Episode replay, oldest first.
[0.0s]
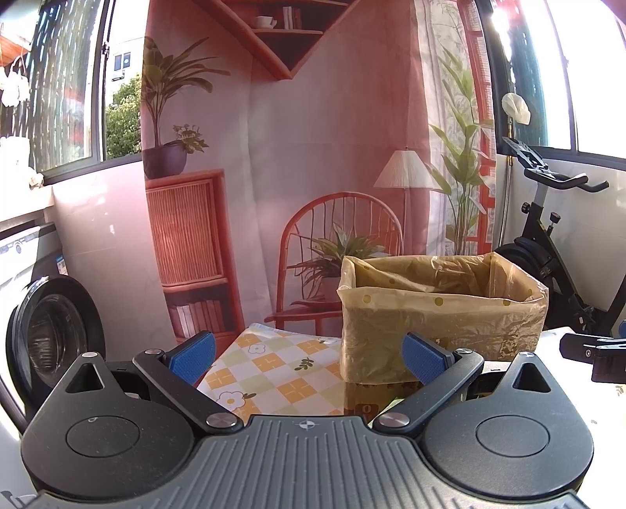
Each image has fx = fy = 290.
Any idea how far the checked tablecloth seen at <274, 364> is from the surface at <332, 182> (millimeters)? About 497 millimeters
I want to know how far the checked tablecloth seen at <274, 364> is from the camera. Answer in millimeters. About 581 millimeters
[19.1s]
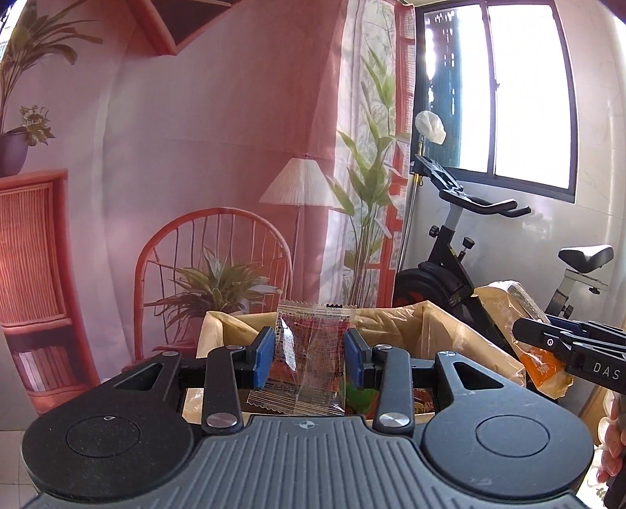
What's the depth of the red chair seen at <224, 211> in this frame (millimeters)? About 607 millimeters
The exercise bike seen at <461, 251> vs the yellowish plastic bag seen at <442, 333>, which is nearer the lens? The yellowish plastic bag
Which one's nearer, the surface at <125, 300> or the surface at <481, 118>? The surface at <125, 300>
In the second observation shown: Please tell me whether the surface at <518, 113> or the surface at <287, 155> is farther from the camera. The surface at <518, 113>
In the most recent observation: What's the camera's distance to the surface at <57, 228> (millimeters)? About 383 millimeters
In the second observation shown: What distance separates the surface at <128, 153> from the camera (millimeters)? About 445 millimeters
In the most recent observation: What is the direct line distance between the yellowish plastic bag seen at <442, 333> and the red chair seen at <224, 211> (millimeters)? About 485 millimeters
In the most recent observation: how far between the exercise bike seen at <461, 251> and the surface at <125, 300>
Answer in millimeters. About 1194 millimeters
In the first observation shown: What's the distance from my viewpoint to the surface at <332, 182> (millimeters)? About 782 millimeters
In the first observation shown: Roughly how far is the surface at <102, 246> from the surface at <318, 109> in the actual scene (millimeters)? About 912 millimeters
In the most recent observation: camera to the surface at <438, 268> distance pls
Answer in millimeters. About 1198 millimeters
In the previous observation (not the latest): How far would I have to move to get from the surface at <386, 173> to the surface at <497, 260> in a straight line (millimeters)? About 462 millimeters
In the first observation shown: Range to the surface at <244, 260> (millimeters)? About 768 millimeters
